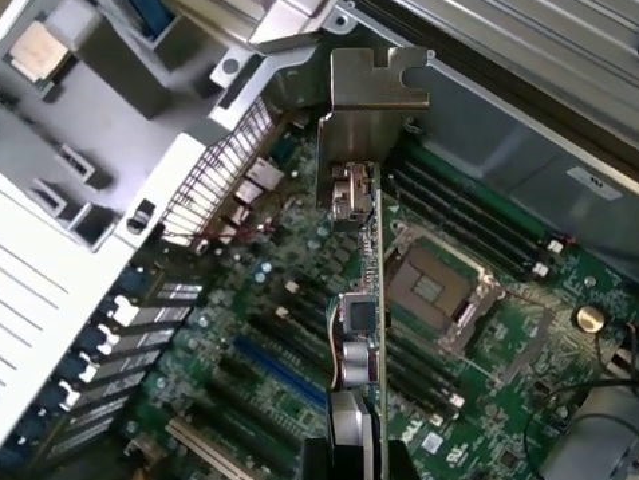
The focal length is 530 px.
In the comparison between the spot at (110, 168) and the spot at (549, 205), the closer to the camera is the spot at (549, 205).
Depth-wise, of the spot at (68, 447) and the spot at (596, 364), the nearer is the spot at (68, 447).
Along the camera's viewing axis, the spot at (300, 144) is 43 centimetres out.
The depth of the spot at (545, 360) is 40 centimetres.
In this image, the depth of the spot at (173, 11) is roughly 42 centimetres.
A string stretched from the spot at (596, 364) to the spot at (68, 447) would measure 38 centimetres.
Measured point to point, the spot at (545, 360) and the spot at (300, 144) are 25 centimetres apart.
